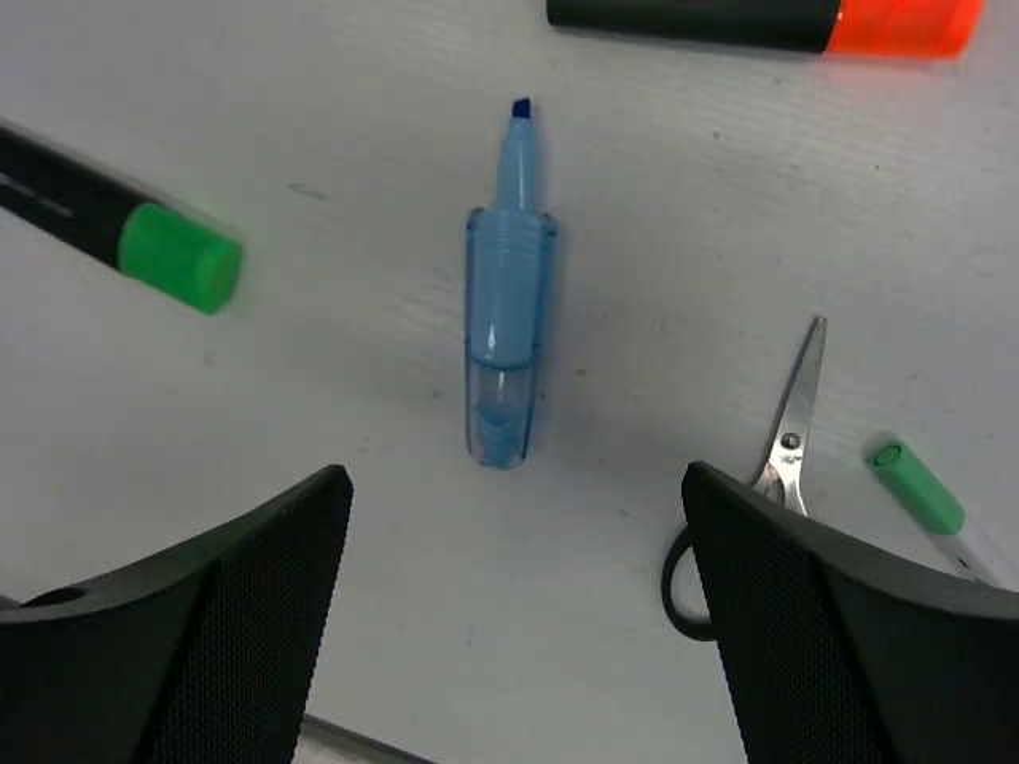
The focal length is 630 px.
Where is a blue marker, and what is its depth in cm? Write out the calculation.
Position in the image: (510, 319)
Opposite edges: (508, 468), (513, 101)
Span in the image = √((513 - 508)² + (468 - 101)²) = 367 px
Physical span ≈ 11.3 cm
Depth = focal length · physical span / span in the image = 630 · 11.3 / 367 = 19.4 cm
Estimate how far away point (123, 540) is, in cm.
26.0
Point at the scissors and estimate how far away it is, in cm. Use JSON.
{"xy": [784, 454], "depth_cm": 19.9}
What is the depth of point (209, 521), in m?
0.25
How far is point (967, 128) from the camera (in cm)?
16.6
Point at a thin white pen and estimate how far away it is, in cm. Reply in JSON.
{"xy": [919, 487], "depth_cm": 18.9}
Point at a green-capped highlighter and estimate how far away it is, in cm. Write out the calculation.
Position in the image: (144, 231)
Opposite edges: (94, 255), (128, 187)
Span in the image = √((128 - 94)² + (255 - 187)²) = 76 px
Physical span ≈ 2.6 cm
Depth = focal length · physical span / span in the image = 630 · 2.6 / 76 = 21.6 cm
